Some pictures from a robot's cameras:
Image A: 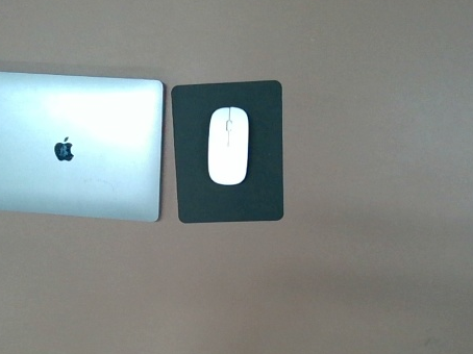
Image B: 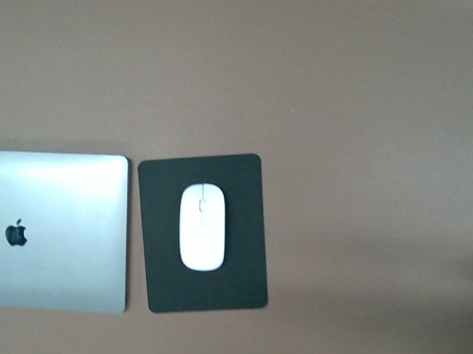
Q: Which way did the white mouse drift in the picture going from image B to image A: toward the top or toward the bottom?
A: toward the top
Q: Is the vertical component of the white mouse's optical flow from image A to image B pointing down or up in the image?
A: down
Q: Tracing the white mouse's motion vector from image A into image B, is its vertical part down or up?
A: down
